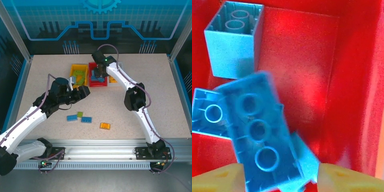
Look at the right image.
Would a 5 centimetres advance of the TCP along its approach vector fall short of the blue lego @ (259,142)? (yes/no)
Answer:
no
How far forward of the tool tip is the red bin @ (361,74), along the tool axis? Answer in centimeters. A rough figure will do. Spell it out.
Answer:
three centimetres
Where do I need to move, side to side and up and down, to be pointing at the red bin @ (361,74)? Answer in centimeters. A rough figure will do. Spell it out.
Answer:
right by four centimetres and up by four centimetres
If the jaws kept going straight ahead, would they pass within 3 centimetres of the blue lego @ (259,142)? (yes/no)
Answer:
yes
